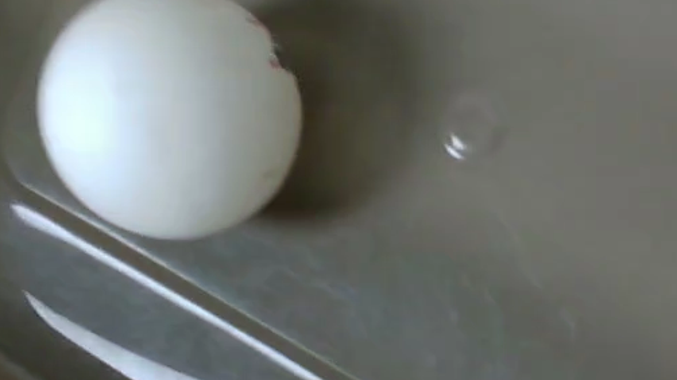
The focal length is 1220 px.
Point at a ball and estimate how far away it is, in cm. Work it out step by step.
Pixel: (169, 88)
Opposite edges: (57, 172), (276, 52)
Span in the image = √((276 - 57)² + (172 - 52)²) = 250 px
Actual span ≈ 3.7 cm
Depth = focal length × actual span / span in the image = 1220 × 3.7 / 250 = 18.1 cm
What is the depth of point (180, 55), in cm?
17.4
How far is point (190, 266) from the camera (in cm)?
21.4
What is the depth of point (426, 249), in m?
0.20
